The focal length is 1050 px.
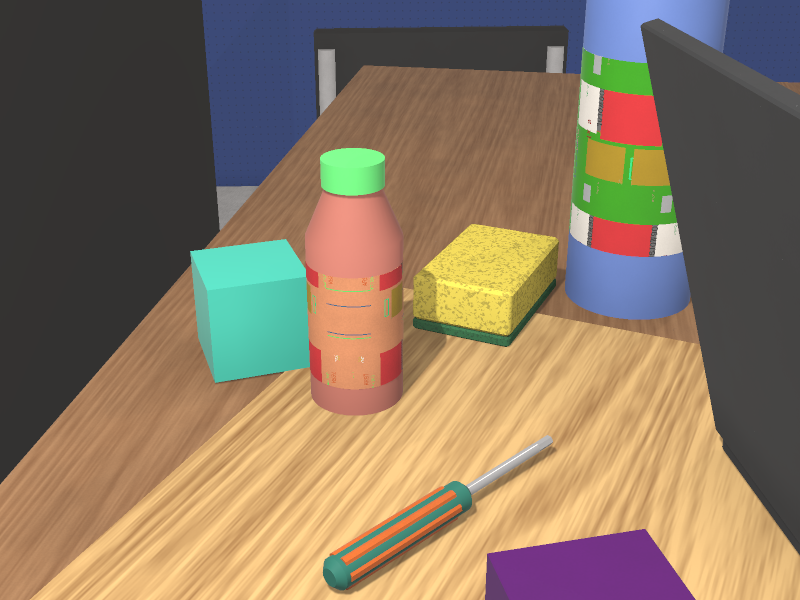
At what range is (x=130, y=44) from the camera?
1026 millimetres

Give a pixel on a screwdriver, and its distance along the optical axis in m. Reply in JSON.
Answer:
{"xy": [412, 525], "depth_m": 0.419}

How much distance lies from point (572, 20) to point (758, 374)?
3165mm

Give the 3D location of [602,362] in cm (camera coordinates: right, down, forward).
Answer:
(10.9, 3.4, 56.6)

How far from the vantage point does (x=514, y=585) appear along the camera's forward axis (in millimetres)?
327

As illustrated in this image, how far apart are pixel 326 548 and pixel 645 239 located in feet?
0.896

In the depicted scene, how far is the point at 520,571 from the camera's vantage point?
1.091 ft

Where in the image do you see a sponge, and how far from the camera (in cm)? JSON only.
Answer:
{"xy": [485, 284], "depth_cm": 57.7}

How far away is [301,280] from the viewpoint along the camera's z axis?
0.538 m

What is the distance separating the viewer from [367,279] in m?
0.486

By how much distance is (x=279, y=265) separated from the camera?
0.551 metres

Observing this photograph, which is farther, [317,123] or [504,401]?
[317,123]

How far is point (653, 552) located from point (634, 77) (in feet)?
0.975

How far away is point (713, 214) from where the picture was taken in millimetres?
390

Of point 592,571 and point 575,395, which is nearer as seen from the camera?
point 592,571

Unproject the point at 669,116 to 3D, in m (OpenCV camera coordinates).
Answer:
(0.104, -0.071, 0.405)

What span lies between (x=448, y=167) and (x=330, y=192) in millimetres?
399

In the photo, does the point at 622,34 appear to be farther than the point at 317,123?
No

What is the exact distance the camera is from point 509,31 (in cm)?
172.6
